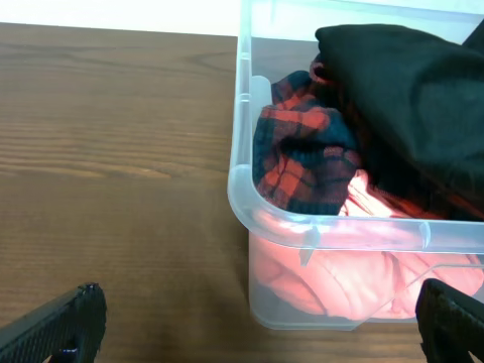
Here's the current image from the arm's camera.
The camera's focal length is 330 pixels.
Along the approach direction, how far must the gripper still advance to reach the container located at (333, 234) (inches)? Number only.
1.1
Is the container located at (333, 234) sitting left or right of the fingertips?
right
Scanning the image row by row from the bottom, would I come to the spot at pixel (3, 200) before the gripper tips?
no
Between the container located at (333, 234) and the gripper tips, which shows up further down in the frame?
the gripper tips
